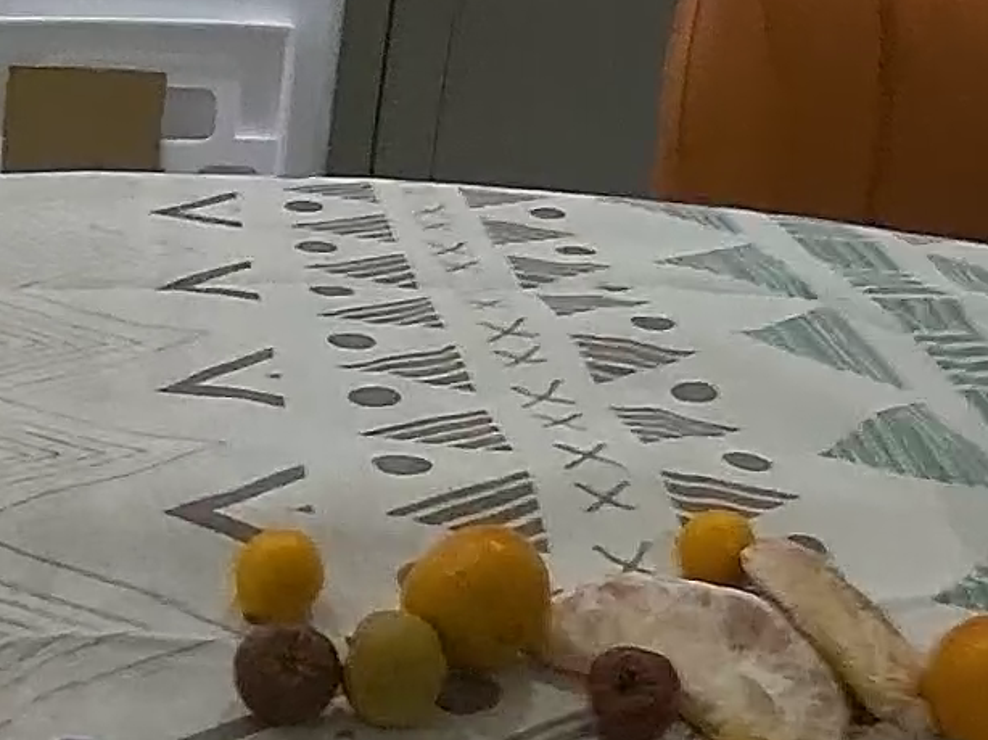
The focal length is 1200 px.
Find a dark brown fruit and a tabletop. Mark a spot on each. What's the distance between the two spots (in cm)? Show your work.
Dark brown fruit: at (288, 674), depth: about 27.6 cm
Tabletop: at (15, 505), depth: about 33.0 cm
Difference in the image plane: about 10.1 cm
Depth difference = 33.0 - 27.6 = 5.4 cm
Distance = sqrt(difference in the image plane^2 + depth difference^2) = sqrt(10.1^2 + 5.4^2) = 11.5 cm
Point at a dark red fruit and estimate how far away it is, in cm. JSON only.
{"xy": [634, 694], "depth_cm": 29.3}
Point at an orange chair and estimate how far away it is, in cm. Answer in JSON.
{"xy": [892, 103], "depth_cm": 92.3}
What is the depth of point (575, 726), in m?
0.300
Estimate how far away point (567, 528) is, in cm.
36.8
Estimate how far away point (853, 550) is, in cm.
38.5
